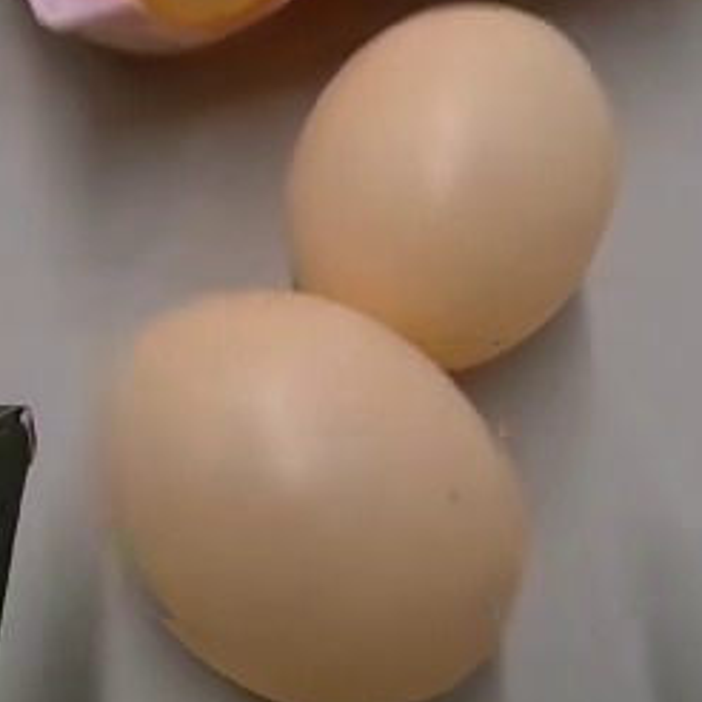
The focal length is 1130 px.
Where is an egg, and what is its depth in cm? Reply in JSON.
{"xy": [321, 512], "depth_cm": 9.9}
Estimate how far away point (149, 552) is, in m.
0.108
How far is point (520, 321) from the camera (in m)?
0.126
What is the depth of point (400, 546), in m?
0.099
